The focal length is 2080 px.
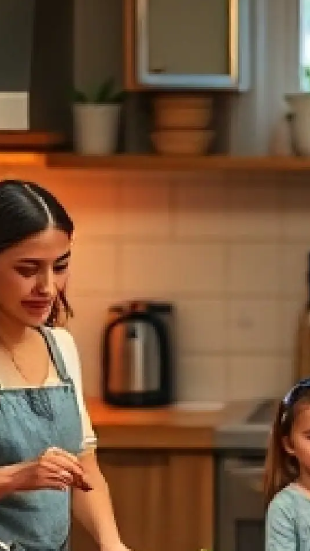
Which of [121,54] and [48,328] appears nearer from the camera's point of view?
[48,328]

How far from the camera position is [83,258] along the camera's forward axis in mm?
5960

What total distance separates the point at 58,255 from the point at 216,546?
1779 mm

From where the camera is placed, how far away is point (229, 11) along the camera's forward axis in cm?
557

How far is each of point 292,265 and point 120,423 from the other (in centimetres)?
95

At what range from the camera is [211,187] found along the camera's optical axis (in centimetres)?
596

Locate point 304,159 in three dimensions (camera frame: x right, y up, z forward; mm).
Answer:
(403, 311, 5636)

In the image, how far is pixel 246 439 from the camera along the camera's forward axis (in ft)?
17.0

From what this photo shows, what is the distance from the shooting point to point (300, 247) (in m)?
5.96

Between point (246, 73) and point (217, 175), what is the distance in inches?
12.0

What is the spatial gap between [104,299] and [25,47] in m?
0.90

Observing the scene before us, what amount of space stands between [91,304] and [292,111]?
0.80 m

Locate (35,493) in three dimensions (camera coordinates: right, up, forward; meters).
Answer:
(-0.21, -0.38, 3.63)

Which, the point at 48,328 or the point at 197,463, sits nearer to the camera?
the point at 48,328

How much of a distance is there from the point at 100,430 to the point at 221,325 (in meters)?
0.88

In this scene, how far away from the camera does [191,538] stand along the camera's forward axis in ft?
17.2

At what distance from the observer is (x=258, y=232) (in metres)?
5.97

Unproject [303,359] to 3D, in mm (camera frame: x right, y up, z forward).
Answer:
(417, -235, 5830)

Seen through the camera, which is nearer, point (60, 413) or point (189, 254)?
point (60, 413)

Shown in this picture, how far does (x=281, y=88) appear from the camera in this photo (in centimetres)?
594

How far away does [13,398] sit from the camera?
3.65 metres
